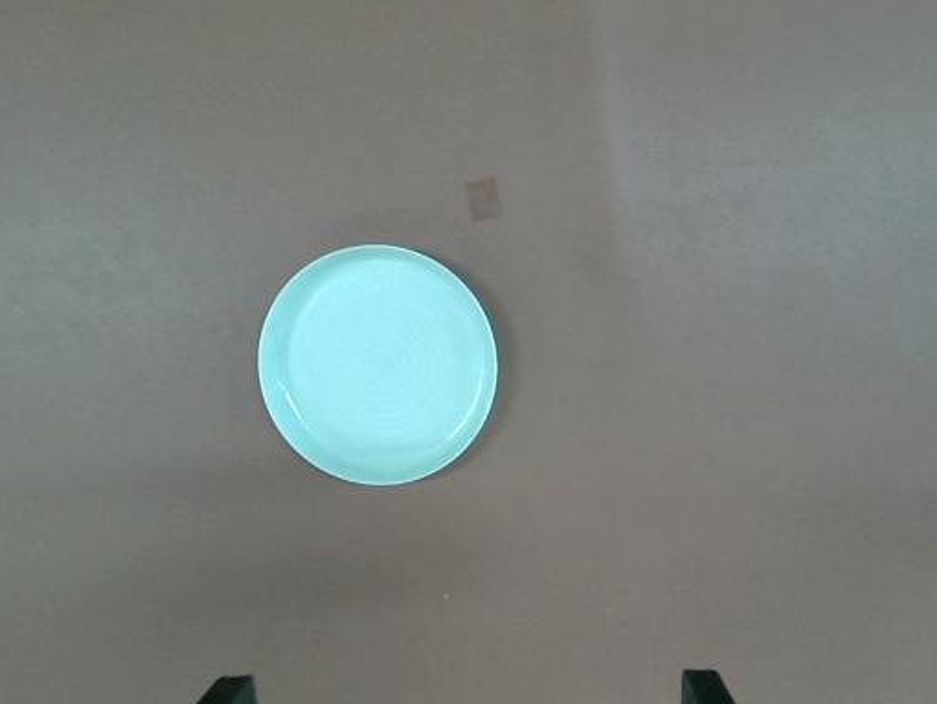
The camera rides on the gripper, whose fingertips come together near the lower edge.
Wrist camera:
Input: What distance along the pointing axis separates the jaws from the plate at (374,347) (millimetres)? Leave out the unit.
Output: 404
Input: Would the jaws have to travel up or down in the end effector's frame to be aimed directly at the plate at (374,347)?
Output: up
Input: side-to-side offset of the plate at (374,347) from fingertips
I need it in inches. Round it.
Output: left 4
